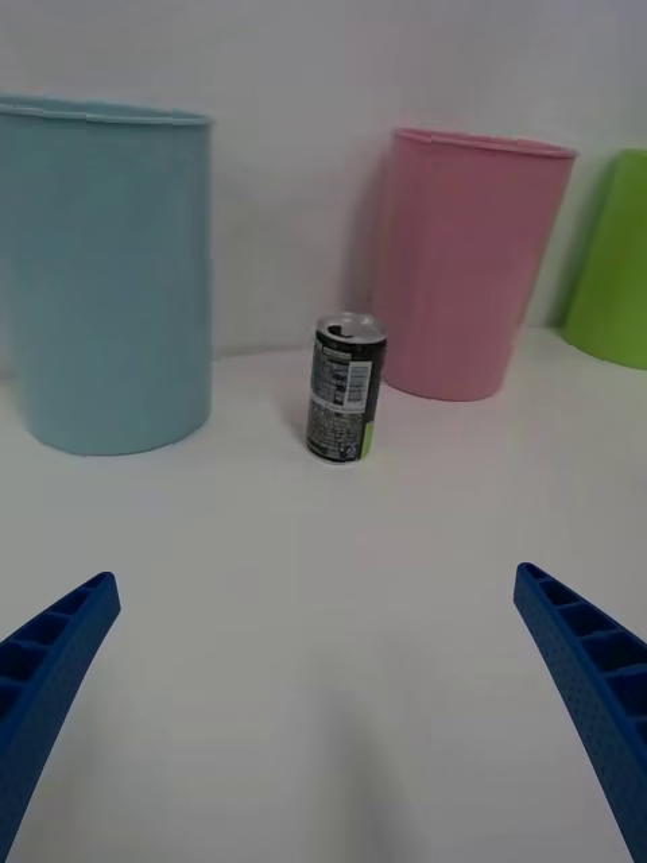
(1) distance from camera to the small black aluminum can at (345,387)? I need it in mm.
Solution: Maybe 375 mm.
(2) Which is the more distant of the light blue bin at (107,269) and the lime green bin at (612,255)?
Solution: That would be the lime green bin.
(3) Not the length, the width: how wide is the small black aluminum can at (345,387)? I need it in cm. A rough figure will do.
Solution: 5 cm
